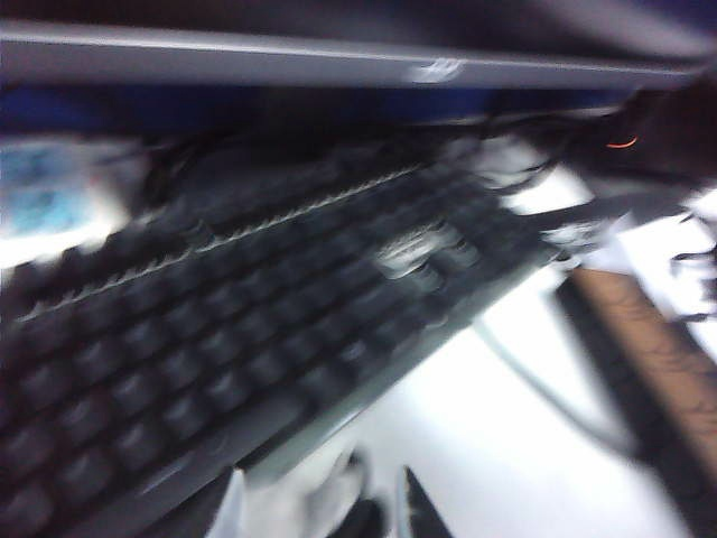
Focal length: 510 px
**The octopus at x=294, y=508: how far in front of the fingers, along the direction the hand points (m)? Number only.**
0.077

**Which way, up or down in its own camera frame, should the end effector shift to point directly at the octopus at x=294, y=508?**
down

**Give the horizontal offset in the image from the fingertips to the octopus at x=294, y=508. Report lengths in m.**
left 0.023

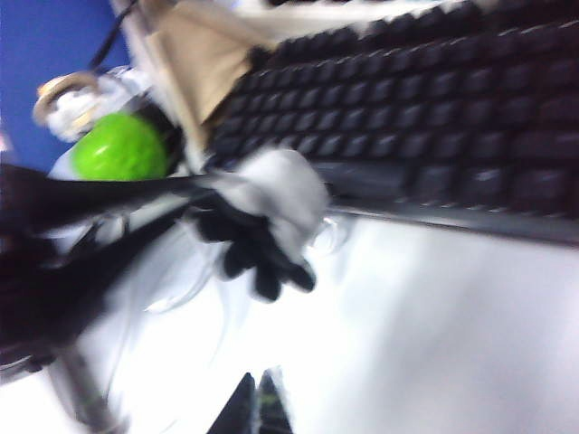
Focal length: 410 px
**The octopus at x=276, y=203: how far in front of the fingers, along the direction the hand points (m)? Number only.**
0.095

